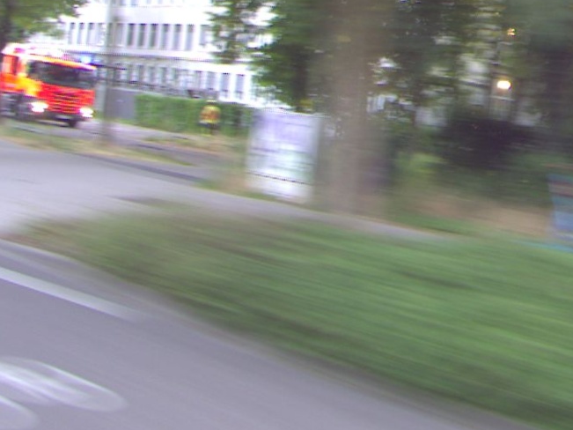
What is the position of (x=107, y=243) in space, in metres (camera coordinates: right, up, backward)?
(-1.43, -0.22, -7.91)

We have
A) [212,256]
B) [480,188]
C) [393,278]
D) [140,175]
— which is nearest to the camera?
[393,278]

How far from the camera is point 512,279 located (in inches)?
230

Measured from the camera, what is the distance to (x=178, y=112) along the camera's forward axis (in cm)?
4878

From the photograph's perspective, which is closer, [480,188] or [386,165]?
[386,165]

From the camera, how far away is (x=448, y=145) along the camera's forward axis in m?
16.7

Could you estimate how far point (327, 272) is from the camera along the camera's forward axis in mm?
6180

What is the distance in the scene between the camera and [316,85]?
113 feet

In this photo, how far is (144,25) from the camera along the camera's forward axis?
72141 mm

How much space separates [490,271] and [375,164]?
7683mm

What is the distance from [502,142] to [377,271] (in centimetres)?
1214

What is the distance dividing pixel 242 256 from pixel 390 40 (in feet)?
25.0

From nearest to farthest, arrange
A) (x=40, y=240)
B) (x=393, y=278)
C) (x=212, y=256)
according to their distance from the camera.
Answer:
(x=393, y=278) < (x=212, y=256) < (x=40, y=240)

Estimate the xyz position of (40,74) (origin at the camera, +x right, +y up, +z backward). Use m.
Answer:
(-9.90, 5.72, -39.49)

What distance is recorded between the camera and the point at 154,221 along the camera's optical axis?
8487 millimetres

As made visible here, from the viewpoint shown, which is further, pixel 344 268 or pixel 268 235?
pixel 268 235

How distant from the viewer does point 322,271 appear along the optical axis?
6.20 m

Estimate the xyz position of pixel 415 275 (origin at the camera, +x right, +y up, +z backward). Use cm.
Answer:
(89, -41, -602)

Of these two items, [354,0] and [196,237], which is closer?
[354,0]

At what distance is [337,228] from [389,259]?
100 cm

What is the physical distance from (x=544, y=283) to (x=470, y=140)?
11.3 meters

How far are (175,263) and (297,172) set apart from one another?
7652 millimetres

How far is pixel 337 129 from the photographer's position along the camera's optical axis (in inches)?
285
